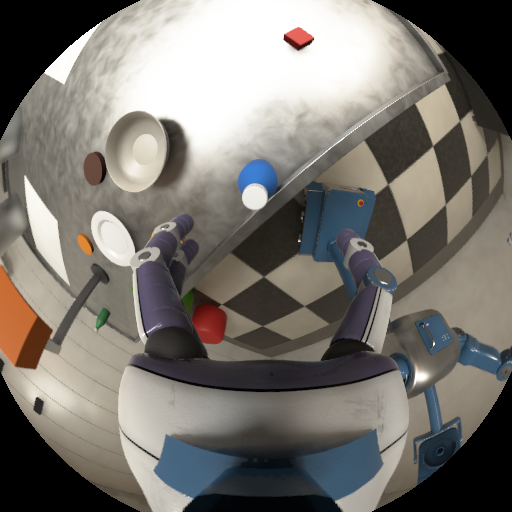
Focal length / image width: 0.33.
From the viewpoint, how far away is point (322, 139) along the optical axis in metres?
0.259

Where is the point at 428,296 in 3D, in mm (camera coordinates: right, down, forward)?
(2609, 613, 1548)

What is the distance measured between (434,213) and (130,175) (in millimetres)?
2399

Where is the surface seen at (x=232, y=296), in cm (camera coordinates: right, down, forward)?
(-27.7, 47.7, 194.0)

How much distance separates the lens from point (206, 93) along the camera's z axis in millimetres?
208

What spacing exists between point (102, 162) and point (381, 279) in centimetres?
56.9

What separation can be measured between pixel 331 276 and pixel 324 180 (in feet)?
3.323

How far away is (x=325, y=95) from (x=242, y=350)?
3.499 meters

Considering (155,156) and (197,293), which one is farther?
(197,293)

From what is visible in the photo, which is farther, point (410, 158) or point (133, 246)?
point (410, 158)

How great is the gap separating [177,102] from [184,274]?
1.170ft

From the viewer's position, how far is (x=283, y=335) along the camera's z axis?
2535 millimetres

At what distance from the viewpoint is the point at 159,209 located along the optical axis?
36.9 centimetres

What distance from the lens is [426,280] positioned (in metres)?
1.689

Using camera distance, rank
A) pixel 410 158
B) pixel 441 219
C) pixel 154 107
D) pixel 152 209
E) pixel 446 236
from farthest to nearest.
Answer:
pixel 446 236, pixel 441 219, pixel 410 158, pixel 152 209, pixel 154 107

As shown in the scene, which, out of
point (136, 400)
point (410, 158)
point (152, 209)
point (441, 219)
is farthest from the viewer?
point (441, 219)

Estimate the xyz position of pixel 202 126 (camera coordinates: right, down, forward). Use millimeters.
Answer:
(-105, -255, 253)

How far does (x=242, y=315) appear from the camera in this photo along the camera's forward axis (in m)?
2.190

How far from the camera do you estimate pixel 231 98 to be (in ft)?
0.714

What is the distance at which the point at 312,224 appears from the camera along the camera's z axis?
1103 millimetres

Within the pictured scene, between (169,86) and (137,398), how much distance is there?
43.9cm

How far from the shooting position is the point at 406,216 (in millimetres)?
1158
